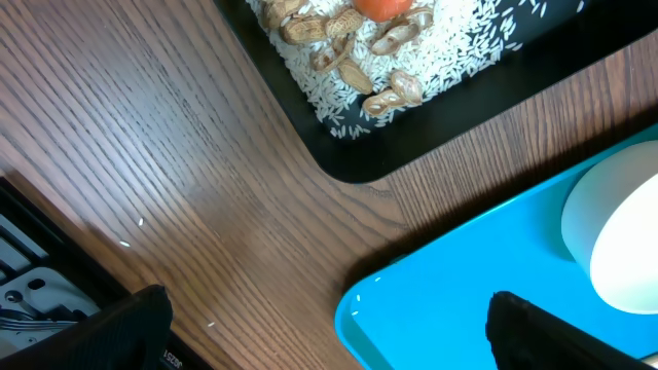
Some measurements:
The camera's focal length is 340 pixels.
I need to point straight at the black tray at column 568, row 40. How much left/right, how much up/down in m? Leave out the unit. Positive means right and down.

(0.125, -0.065)

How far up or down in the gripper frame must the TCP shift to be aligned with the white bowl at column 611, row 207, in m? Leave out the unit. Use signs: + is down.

0.025

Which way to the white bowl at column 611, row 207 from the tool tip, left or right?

right

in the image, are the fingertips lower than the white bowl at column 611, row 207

yes

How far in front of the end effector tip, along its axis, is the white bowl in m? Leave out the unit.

0.099

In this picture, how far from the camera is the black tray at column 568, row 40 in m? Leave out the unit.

0.173

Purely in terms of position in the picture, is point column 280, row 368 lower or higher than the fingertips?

lower

